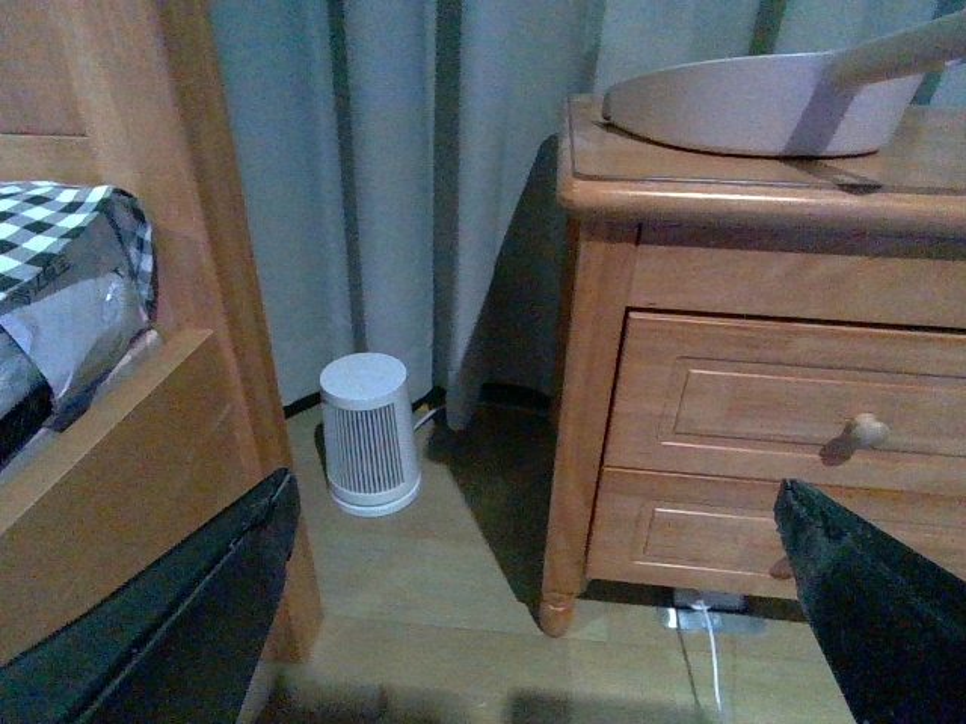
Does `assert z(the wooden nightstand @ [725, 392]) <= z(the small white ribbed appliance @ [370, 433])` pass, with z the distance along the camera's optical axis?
yes
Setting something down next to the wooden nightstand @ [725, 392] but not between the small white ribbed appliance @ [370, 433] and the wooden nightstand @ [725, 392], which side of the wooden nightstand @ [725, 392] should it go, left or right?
right
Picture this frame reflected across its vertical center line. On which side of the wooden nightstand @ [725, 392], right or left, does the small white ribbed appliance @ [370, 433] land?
right
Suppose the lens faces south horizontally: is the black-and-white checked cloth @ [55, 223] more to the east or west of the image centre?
east
